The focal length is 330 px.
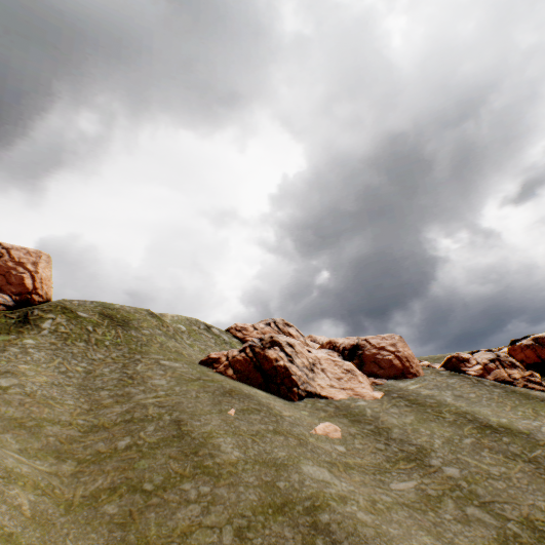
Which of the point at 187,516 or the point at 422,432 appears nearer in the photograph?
the point at 187,516

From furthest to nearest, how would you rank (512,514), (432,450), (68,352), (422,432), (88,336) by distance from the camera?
(88,336)
(68,352)
(422,432)
(432,450)
(512,514)

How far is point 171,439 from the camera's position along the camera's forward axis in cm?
1908

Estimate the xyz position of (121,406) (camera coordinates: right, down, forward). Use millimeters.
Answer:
(-10433, 9444, 23357)

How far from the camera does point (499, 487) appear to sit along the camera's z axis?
17532mm

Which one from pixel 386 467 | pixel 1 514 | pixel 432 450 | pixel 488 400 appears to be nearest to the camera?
pixel 1 514

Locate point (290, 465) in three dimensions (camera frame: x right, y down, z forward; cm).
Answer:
(102, 1025, 1733)

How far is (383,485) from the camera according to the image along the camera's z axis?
17.7 metres

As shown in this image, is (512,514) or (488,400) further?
(488,400)

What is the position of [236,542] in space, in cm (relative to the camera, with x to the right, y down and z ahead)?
(-133, 1027, 1252)

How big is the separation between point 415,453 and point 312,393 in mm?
11329

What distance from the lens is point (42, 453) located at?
668 inches

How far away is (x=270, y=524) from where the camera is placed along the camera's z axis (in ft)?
43.8

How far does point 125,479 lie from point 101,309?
32897 millimetres

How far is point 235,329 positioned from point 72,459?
41302 mm

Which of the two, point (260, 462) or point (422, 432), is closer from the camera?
point (260, 462)

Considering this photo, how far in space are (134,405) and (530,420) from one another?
29.8 meters

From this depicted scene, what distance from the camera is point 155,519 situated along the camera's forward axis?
13402mm

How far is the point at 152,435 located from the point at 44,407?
7656 millimetres

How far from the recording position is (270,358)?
3355 cm

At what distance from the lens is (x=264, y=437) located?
20.2 meters

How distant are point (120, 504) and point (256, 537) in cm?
597

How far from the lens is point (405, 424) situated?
24.8 metres
